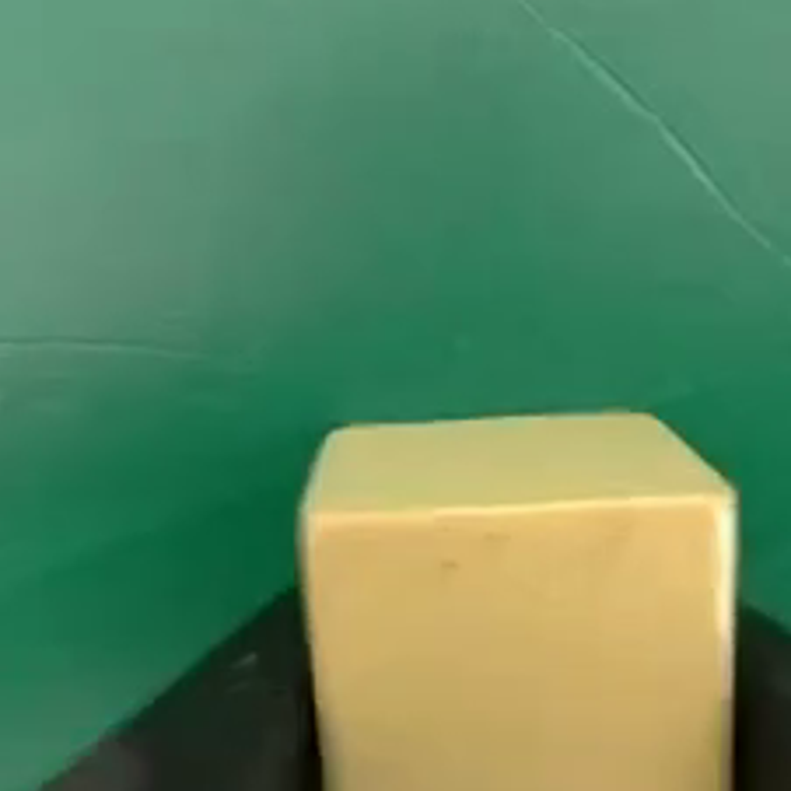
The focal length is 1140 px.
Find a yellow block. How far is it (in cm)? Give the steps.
Pixel: (512, 540)
Opposite edges: (323, 738), (729, 738)
Apparent size = 729 − 323 = 406 px
True size ≈ 2.9 cm
Distance from the camera = focal length × true size / apparent size = 1140 × 2.9 / 406 = 8.1 cm
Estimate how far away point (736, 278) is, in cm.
9.5
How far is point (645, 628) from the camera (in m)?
0.079
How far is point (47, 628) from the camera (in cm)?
10.5
